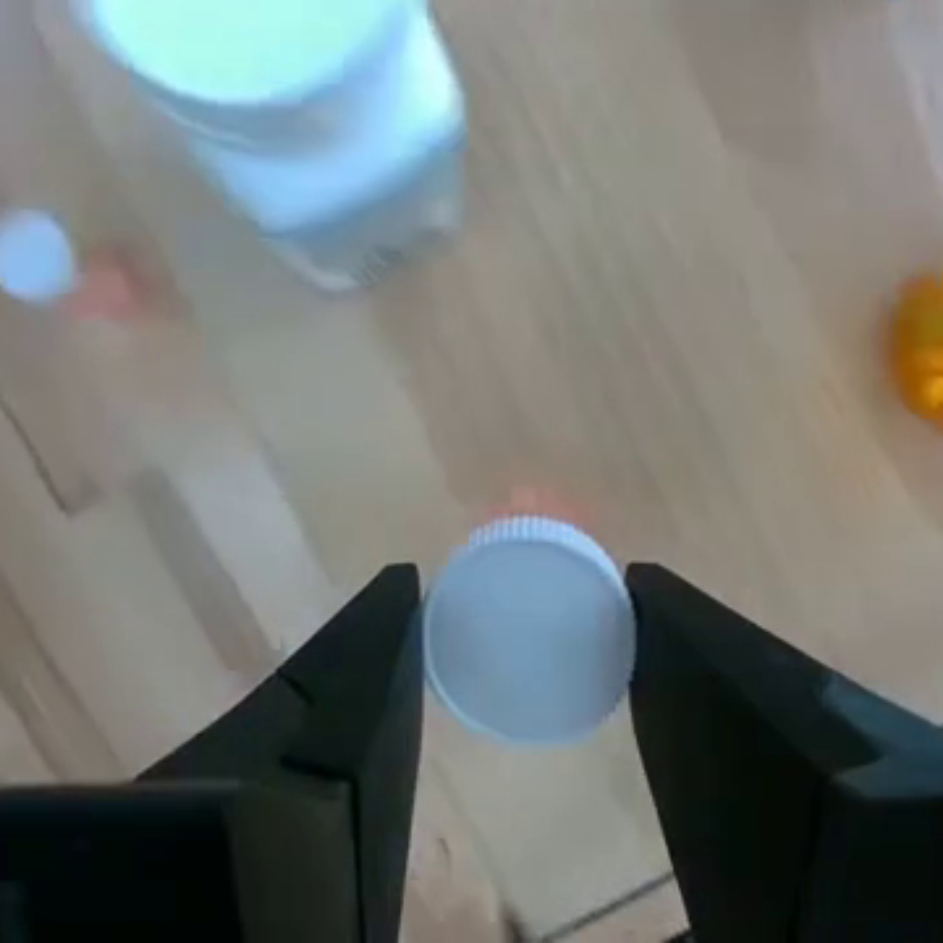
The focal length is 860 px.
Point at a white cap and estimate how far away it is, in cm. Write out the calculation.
Pixel: (530, 629)
Edges: (529, 517), (529, 742)
Apparent size = 742 - 517 = 225 px
Actual size ≈ 2.6 cm
Distance = focal length * actual size / apparent size = 860 * 2.6 / 225 = 9.9 cm
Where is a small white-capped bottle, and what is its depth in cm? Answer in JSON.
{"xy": [302, 87], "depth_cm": 10.0}
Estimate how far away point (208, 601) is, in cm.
33.1
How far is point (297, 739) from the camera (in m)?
0.064
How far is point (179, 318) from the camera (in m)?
0.329
